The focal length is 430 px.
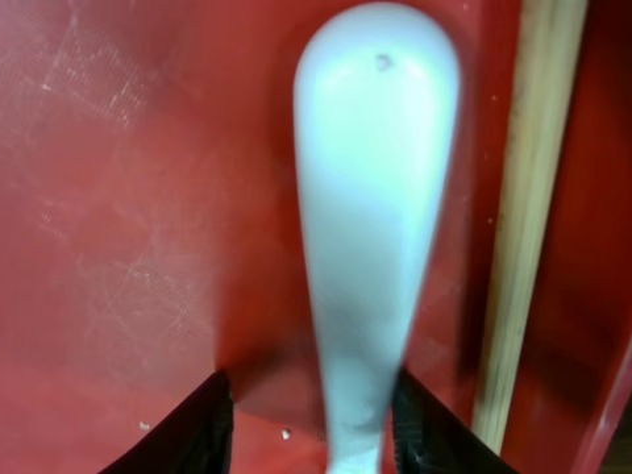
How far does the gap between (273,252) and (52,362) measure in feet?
0.203

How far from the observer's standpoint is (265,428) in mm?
107

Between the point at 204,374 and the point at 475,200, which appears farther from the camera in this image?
the point at 204,374

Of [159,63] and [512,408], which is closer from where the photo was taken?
[159,63]

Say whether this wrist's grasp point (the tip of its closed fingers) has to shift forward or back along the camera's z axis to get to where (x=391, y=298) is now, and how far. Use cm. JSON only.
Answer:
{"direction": "back", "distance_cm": 1.8}

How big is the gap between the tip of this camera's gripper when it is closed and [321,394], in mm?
4

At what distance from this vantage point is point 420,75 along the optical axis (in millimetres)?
58

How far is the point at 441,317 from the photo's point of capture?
84mm

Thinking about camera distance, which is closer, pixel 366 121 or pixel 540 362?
pixel 366 121

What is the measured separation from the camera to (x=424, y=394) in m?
0.079

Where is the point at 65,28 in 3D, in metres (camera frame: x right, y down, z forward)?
(-0.037, -0.031, 0.062)

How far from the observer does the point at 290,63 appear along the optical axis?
0.063 m

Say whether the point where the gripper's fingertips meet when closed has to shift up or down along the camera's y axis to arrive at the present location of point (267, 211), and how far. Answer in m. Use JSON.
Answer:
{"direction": "up", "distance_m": 0.039}

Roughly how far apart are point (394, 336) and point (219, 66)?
5.7 cm

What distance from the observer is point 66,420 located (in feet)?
0.358

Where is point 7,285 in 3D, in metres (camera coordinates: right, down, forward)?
(-0.064, 0.010, 0.086)

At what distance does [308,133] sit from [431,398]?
5.2cm

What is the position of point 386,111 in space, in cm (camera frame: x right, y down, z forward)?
(1.0, -1.8, 6.0)

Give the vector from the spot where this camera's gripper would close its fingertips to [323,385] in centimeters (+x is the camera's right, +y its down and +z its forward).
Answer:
(0.3, -0.2, -0.1)

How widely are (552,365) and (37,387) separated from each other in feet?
0.384

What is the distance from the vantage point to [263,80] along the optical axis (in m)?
0.064

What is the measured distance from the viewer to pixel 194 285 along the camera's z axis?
86 millimetres

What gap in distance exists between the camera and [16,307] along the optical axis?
0.294 feet

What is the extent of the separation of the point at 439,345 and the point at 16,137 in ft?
0.285

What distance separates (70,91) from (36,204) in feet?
0.077
